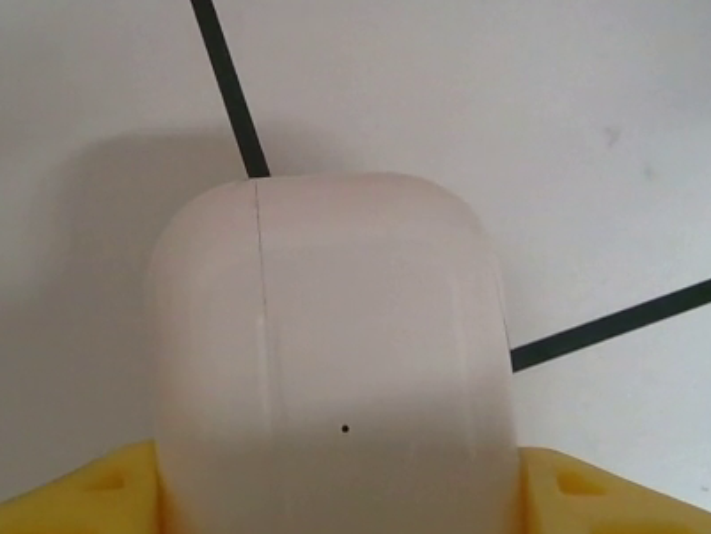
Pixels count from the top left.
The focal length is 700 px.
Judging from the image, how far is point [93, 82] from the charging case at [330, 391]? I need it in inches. 3.3
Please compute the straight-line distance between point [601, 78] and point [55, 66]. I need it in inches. 4.1
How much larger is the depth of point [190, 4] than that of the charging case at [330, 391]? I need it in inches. 2.1
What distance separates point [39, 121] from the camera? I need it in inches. 5.0
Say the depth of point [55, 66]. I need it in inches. 5.1
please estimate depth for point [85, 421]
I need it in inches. 4.8
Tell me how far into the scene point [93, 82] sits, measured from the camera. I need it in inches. 5.1
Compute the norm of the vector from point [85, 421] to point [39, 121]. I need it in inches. 2.2
